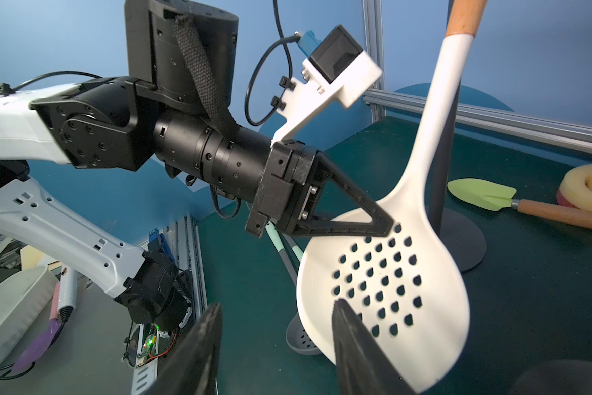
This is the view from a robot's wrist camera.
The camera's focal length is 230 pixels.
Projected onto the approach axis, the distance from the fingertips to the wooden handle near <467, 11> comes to 4.7 inches.
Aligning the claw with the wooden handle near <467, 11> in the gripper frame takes 4.9 inches to the right and 4.6 inches up.
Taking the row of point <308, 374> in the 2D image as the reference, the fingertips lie above it.
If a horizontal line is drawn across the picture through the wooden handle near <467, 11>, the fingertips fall below it.
